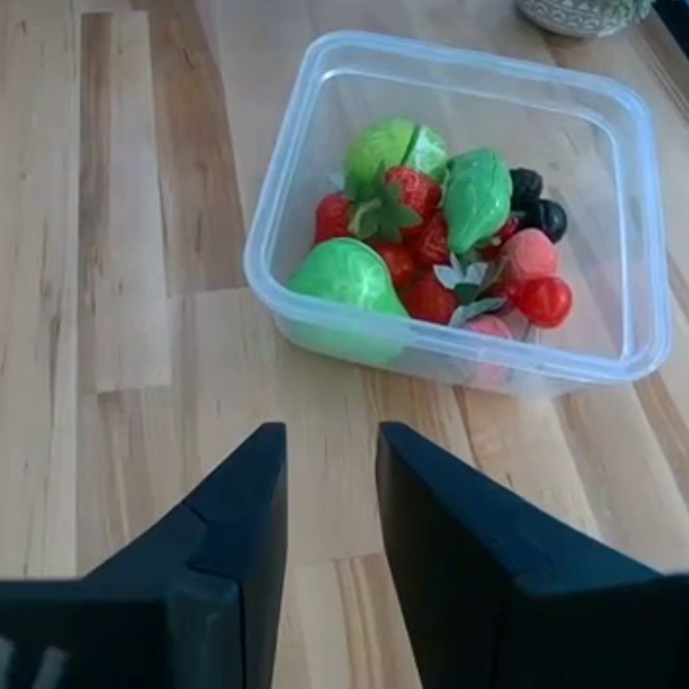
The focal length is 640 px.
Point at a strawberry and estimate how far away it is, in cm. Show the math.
Location: (396, 257)
Edge pixels: (387, 241), (410, 282)
Span in the image = √((410 - 387)² + (282 - 241)²) = 47 px
Physical span ≈ 2.3 cm
Distance from the camera = focal length × physical span / span in the image = 640 × 2.3 / 47 = 31.3 cm
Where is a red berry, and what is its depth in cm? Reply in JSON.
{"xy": [538, 296], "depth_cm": 30.5}
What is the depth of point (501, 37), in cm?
42.1
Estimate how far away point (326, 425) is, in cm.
28.6
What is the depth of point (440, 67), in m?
0.329
